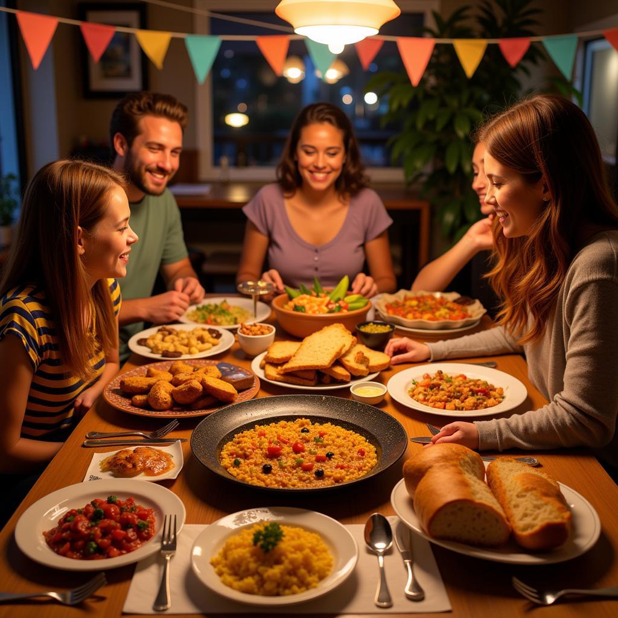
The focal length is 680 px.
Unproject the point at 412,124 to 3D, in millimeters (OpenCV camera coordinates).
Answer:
(738, -1319, 4832)

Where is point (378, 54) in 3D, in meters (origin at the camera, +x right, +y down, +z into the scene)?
(0.70, -2.54, 6.76)

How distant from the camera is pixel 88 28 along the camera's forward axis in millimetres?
3184

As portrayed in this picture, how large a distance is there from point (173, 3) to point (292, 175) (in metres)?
3.42

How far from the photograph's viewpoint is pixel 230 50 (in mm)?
6953

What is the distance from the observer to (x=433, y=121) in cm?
480

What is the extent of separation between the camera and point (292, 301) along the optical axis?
7.34 feet

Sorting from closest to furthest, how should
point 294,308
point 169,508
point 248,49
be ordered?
point 169,508 < point 294,308 < point 248,49

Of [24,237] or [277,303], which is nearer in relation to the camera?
[24,237]

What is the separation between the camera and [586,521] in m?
1.12

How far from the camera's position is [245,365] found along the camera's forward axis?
1954 millimetres

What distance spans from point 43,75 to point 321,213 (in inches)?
122

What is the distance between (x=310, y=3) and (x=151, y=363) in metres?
1.05

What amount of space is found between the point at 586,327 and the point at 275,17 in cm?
550

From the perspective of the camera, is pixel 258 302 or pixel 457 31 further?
pixel 457 31

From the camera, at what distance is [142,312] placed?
2.40 metres

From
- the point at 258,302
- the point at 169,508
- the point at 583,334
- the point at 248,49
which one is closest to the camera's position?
the point at 169,508

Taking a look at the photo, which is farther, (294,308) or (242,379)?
(294,308)

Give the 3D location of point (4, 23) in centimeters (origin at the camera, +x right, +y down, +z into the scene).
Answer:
(-222, -208, 495)

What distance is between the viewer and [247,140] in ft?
21.9

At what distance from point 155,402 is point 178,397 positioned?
5 centimetres

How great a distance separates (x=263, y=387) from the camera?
178 centimetres

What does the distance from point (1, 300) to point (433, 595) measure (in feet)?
4.04
